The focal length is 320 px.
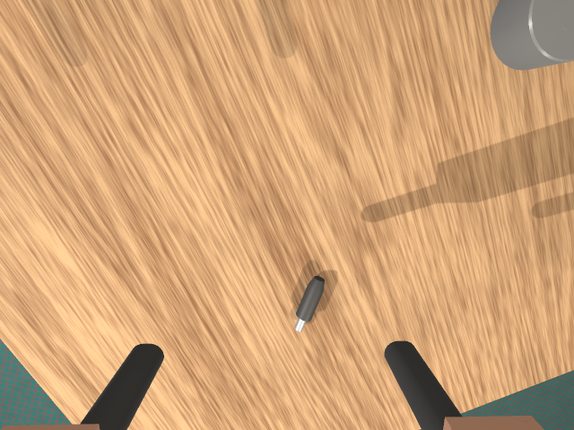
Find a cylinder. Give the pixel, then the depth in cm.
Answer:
(533, 32), 15.0 cm

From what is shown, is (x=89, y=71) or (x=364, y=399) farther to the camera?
(x=364, y=399)

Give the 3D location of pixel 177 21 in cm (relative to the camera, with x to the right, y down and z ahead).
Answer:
(-5.6, -9.9, 16.1)

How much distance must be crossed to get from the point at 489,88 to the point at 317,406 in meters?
0.24

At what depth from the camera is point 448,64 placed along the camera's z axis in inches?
6.97

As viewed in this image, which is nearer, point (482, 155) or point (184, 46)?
point (184, 46)

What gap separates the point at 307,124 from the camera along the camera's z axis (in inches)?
7.09

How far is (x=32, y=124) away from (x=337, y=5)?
0.569 ft

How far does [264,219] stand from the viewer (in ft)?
0.64

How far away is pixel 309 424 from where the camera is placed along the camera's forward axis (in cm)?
24.3

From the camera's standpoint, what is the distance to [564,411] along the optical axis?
1304 mm

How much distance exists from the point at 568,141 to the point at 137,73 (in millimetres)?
256

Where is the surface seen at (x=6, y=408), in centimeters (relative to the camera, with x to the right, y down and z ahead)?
(-96.7, 67.0, 108.9)

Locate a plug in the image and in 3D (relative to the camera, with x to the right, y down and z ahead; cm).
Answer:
(309, 302), at (1.5, 5.6, 20.1)

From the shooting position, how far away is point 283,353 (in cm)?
22.3

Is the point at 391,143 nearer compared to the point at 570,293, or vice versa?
the point at 391,143

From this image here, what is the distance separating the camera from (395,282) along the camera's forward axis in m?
0.21

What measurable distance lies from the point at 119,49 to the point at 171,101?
0.113 ft

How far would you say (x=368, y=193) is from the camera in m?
0.20
